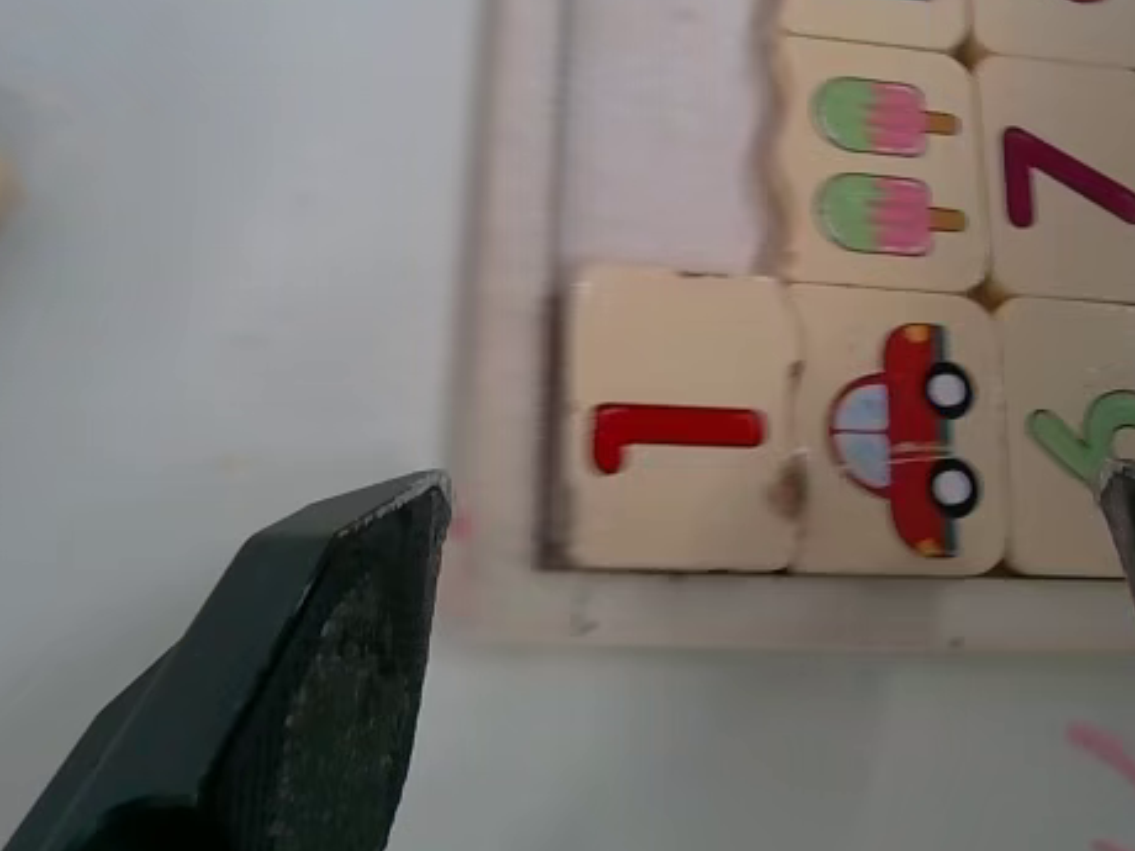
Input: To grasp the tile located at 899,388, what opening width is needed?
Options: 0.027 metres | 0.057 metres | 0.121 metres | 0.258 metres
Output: 0.027 metres
